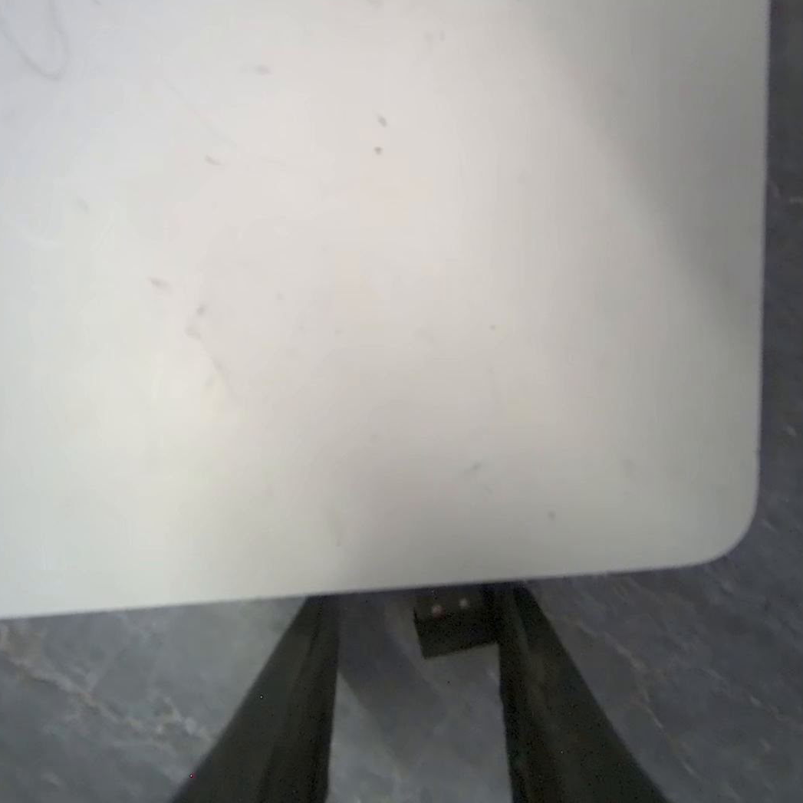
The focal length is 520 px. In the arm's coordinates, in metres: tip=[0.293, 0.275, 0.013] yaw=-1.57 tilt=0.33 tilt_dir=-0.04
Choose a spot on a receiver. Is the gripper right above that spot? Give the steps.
Receiver: at (449, 627)
Where the gripper would land: (416, 624)
Error right in the image ≈ 0.005 m
Error up in the image ≈ 0.001 m
Image right, in the arm's axes = (cos(yaw), sin(yaw)) = (cos(-1.57), sin(-1.57)) = (0.001, -1.000)
Image up, in the arm's axes = (-sin(yaw), cos(yaw)) = (1.000, 0.001)
Move = error right × image right + error up × image up = 0.005 × (0.001, -1.000) + 0.001 × (1.000, 0.001) = (0.001, -0.005) m
Target = tip + move = (0.293, 0.275) + (0.001, -0.005) = (0.294, 0.270) m
Distance to move = √(0.001² + (-0.005)²) = 0.005 m
Lined up (within 0.02 m)? 0.005 < 0.02, so yes
